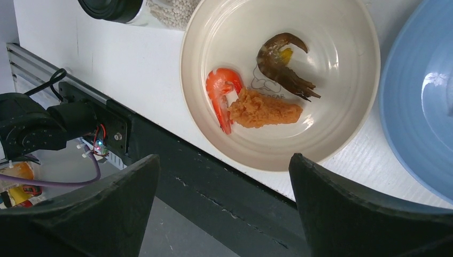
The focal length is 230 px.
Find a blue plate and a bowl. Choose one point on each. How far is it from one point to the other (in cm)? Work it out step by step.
Blue plate: at (415, 88), depth ≈ 18.2 cm
Bowl: at (232, 26), depth ≈ 24.4 cm
Difference in the image plane ≈ 16.4 cm
Depth difference = 24.4 − 18.2 = 6.2 cm
Straight-line distance = √(difference in the image plane² + depth difference²) = √(16.4² + 6.2²) = 17.5 cm
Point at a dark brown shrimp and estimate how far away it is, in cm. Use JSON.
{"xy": [274, 69], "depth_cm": 23.0}
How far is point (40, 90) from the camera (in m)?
0.457
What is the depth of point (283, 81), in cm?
22.7
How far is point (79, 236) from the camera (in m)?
0.069
